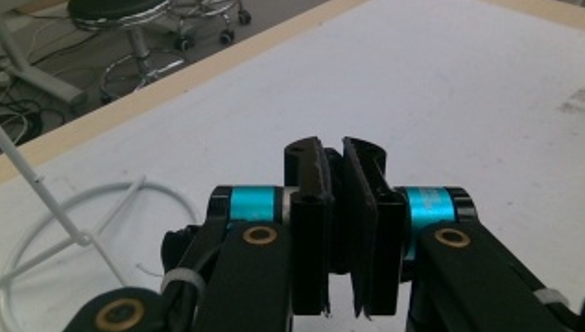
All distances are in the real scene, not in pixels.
how far is it the spot at (x=421, y=312) to the spot at (x=303, y=106)
Roughly is fine.
Answer:
33 centimeters
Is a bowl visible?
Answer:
no
Depth reading at the pole near (x=10, y=152)? Roughly is fine.
Answer:
19 centimeters
Out of the blue-ringed joints near (x=255, y=201) and the spot at (x=30, y=224), which is closer in?
Answer:
the blue-ringed joints near (x=255, y=201)
